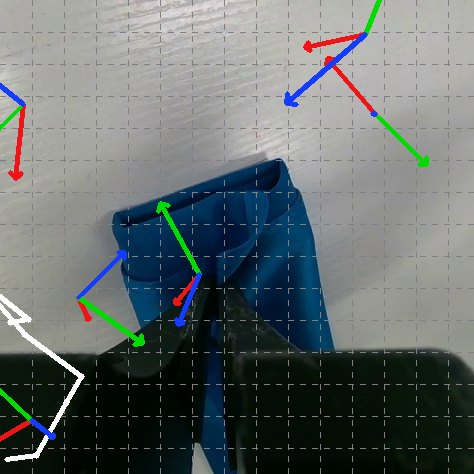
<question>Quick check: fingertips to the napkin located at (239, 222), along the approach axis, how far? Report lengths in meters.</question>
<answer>0.021 m.</answer>
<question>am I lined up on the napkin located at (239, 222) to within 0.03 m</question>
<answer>Yes.</answer>
